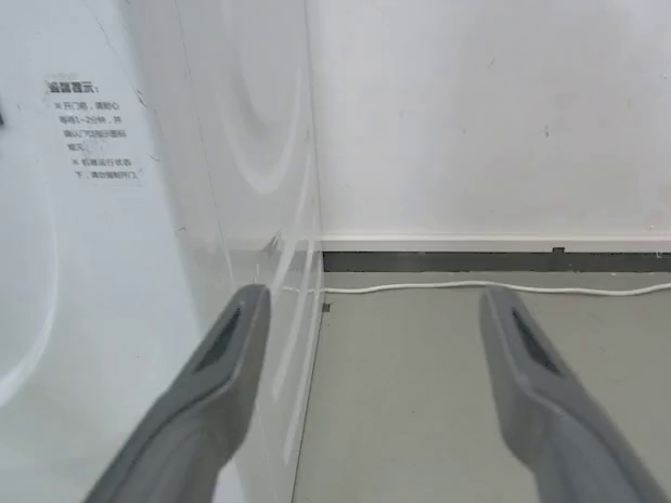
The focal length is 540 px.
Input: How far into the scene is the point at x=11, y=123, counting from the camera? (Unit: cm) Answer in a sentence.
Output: The range from the camera to the point at x=11, y=123 is 26.9 centimetres.
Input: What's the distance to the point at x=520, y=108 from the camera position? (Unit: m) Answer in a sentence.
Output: From the lens, the point at x=520, y=108 is about 0.757 metres away.
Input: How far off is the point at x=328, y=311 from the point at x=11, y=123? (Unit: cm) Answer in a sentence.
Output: Between the point at x=11, y=123 and the point at x=328, y=311, the distance is 64.5 centimetres.
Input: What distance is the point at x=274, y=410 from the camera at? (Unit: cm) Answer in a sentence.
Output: The camera is separated from the point at x=274, y=410 by 49.0 centimetres.
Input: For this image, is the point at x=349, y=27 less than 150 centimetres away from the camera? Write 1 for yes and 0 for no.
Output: 1
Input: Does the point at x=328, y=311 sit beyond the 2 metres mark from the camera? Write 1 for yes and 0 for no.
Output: 0
